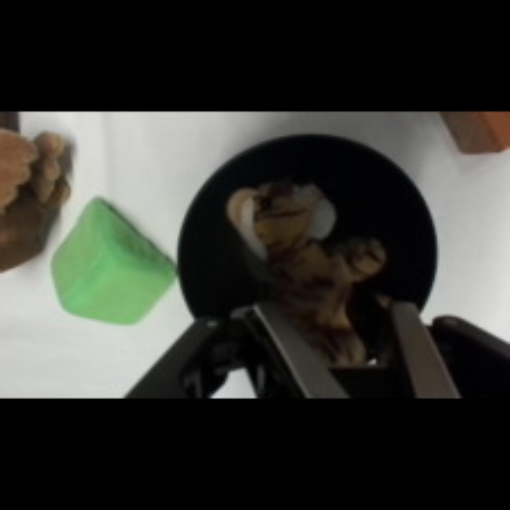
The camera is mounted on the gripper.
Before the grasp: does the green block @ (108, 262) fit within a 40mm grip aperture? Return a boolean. false
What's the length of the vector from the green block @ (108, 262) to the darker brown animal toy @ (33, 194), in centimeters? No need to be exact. The straight-line distance between the green block @ (108, 262) and the darker brown animal toy @ (33, 194) is 9cm.
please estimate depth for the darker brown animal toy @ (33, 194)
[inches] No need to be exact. The range from the camera to the darker brown animal toy @ (33, 194) is 9in.
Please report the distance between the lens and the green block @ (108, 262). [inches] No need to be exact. From the lens, the green block @ (108, 262) is about 8in away.
